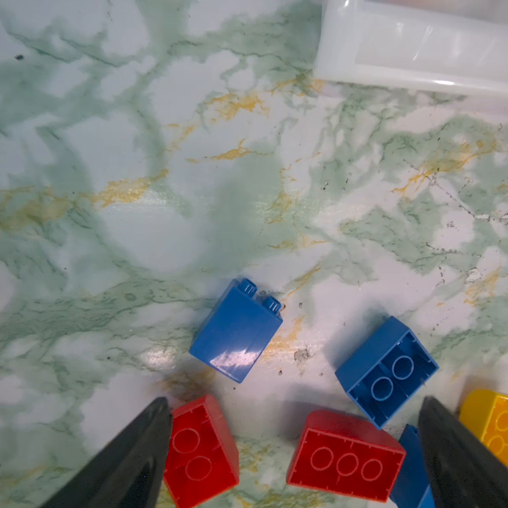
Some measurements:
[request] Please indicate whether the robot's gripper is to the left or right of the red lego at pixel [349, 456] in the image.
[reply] left
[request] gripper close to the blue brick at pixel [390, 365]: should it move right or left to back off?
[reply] left
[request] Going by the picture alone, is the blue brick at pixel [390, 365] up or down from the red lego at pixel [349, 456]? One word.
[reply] up
